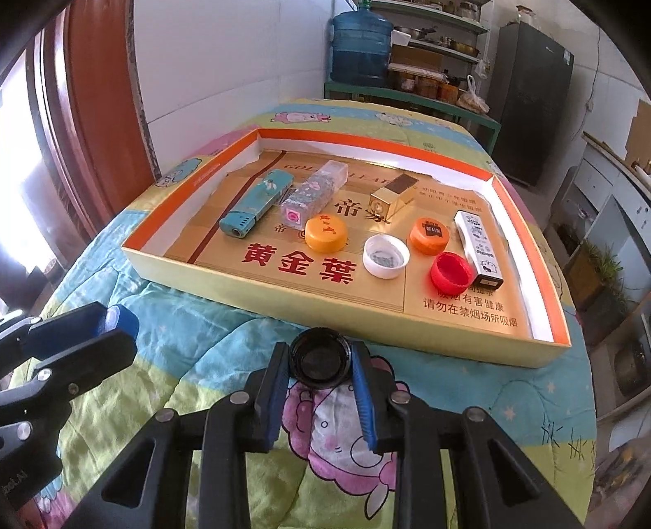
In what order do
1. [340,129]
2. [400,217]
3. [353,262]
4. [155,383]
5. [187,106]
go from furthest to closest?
1. [340,129]
2. [187,106]
3. [400,217]
4. [353,262]
5. [155,383]

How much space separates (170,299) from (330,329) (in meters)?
0.104

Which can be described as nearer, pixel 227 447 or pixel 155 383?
pixel 227 447

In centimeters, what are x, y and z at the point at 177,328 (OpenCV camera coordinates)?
(-8.7, 3.6, 12.8)

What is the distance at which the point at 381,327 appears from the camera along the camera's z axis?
0.115 m

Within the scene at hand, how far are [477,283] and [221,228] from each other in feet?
0.629

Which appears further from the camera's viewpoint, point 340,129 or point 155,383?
point 340,129

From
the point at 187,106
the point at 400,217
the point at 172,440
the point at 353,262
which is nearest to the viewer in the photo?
the point at 172,440

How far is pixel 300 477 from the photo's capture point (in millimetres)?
82

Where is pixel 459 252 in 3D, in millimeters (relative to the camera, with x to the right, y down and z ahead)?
(106, -11, 180)

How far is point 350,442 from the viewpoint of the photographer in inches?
3.71

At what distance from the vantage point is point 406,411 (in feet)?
0.220

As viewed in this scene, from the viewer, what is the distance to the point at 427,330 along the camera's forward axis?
0.108 meters

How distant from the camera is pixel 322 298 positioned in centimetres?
11.0

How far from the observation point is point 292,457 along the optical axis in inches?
3.49

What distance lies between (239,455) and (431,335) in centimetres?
9.7

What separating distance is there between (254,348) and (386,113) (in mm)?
600

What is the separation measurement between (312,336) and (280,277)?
0.168 ft

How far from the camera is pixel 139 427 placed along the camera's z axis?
0.279 feet

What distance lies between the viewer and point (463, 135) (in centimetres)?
49.1

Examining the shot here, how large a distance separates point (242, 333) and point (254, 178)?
15.9 centimetres

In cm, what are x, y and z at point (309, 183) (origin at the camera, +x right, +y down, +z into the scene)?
(-1.3, -6.4, 19.2)
